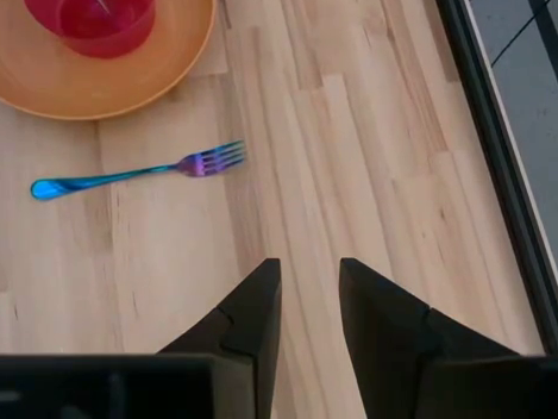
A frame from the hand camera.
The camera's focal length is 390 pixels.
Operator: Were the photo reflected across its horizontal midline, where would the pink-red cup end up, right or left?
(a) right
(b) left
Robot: b
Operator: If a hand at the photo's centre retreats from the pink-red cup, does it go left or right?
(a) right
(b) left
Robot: a
